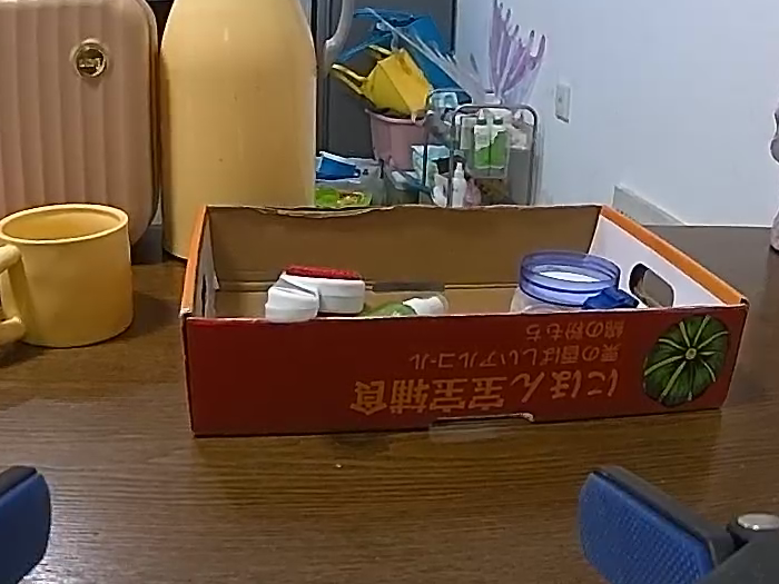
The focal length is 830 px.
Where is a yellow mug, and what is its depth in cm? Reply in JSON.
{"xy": [52, 276], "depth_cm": 52.9}
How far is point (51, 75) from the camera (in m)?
0.647
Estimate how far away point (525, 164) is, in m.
2.315
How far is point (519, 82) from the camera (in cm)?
245.2
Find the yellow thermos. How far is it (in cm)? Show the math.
Pixel: (242, 79)
Edges: (160, 68), (324, 83)
Span in the image = √((324 − 160)² + (83 − 68)²) = 165 px
True span ≈ 14.5 cm
Distance from the camera = focal length × true span ÷ span in the image = 830 × 14.5 ÷ 165 = 72.9 cm
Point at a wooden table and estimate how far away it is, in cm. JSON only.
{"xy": [322, 552], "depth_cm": 35.1}
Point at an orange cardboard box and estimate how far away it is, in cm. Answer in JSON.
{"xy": [466, 368], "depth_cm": 43.9}
